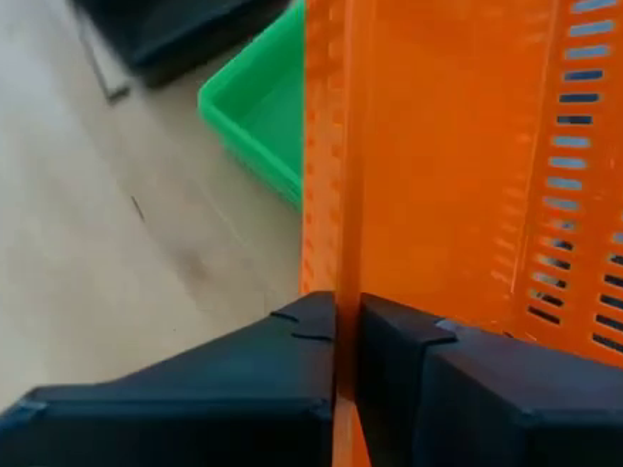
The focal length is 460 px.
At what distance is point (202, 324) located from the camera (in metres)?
0.455

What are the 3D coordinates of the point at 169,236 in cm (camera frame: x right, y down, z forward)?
(-14.6, 0.3, 46.8)

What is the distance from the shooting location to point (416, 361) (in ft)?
0.238

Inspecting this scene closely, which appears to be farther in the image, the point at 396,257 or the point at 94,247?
the point at 94,247

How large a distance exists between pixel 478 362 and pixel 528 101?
0.616ft

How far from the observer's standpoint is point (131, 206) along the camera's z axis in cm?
46.6

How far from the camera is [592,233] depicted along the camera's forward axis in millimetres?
200

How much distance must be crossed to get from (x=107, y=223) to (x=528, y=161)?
0.390m

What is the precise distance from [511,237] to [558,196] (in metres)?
0.028

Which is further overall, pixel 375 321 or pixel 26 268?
pixel 26 268

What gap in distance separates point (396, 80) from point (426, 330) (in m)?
0.140

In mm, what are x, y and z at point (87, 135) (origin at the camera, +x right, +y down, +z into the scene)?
(-235, -103, 473)

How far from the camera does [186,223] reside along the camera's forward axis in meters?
0.476

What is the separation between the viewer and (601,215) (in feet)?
0.646

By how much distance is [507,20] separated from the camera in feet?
0.666

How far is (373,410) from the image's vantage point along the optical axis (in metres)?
0.081

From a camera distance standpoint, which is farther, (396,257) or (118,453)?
(396,257)
